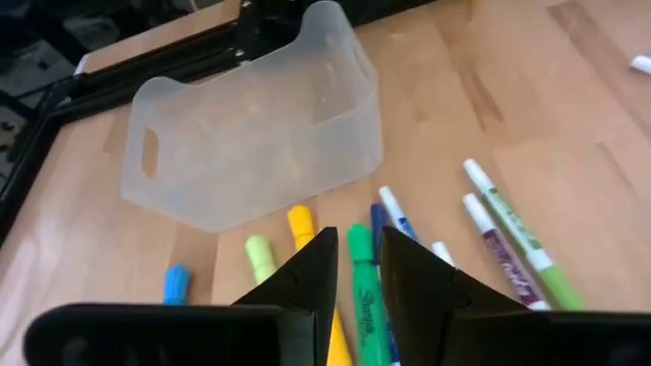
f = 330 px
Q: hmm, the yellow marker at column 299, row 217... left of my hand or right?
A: left
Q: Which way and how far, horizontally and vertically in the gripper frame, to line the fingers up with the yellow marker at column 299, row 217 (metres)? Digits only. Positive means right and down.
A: [-0.032, 0.051]
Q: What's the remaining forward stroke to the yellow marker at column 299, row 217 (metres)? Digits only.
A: 0.127
